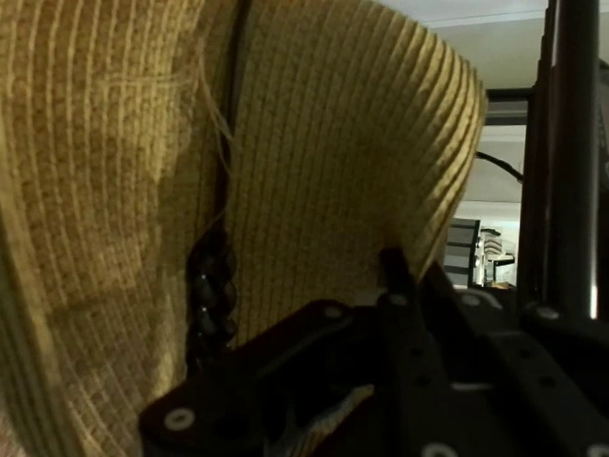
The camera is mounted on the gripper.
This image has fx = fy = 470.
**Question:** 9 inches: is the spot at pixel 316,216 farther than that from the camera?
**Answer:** No

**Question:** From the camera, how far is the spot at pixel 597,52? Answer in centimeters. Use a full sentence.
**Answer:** The spot at pixel 597,52 lies at roughly 16.2 centimeters from the camera.

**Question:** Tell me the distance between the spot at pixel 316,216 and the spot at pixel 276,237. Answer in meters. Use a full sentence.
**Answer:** The direct distance between the spot at pixel 316,216 and the spot at pixel 276,237 works out to 0.016 meters.

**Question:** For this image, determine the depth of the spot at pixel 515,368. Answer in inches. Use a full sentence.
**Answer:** Looking through the camera, the spot at pixel 515,368 is about 3.6 inches away.

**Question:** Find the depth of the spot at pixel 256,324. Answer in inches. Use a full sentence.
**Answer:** The spot at pixel 256,324 lies at roughly 6.8 inches from the camera.

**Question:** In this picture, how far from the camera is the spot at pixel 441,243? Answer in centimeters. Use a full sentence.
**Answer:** In this image, the depth of the spot at pixel 441,243 is roughly 14.5 centimeters.

